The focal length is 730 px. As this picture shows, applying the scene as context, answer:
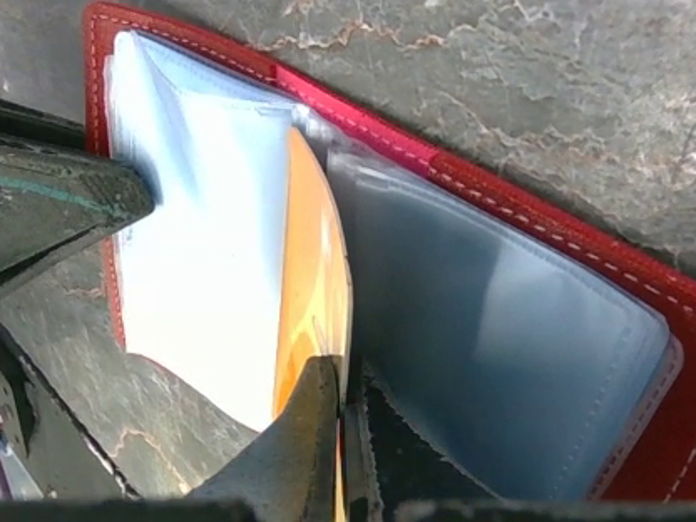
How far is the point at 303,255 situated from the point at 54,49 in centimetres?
12.7

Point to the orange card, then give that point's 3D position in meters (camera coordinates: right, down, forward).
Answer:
[310,260], at (-0.007, 0.000, 0.144)

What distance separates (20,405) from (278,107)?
32.2cm

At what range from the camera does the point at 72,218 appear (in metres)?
0.18

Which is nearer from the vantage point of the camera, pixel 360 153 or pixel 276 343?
pixel 360 153

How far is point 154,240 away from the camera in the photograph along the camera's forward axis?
19.0 cm

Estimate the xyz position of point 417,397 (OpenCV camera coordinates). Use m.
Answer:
(0.013, 0.025, 0.132)

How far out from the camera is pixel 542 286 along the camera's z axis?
10.7 centimetres

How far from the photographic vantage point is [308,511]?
0.07 meters

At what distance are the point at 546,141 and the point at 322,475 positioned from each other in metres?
0.06

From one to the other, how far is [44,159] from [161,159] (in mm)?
27

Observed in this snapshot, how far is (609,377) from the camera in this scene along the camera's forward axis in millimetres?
102

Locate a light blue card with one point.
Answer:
(199, 243)

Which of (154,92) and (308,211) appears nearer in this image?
(308,211)

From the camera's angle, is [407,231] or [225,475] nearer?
[225,475]

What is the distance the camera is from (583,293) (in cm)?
10.2

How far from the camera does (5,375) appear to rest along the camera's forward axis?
15.49 inches

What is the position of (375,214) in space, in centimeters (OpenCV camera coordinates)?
(0.5, -0.8, 13.1)

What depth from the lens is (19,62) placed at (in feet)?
0.81
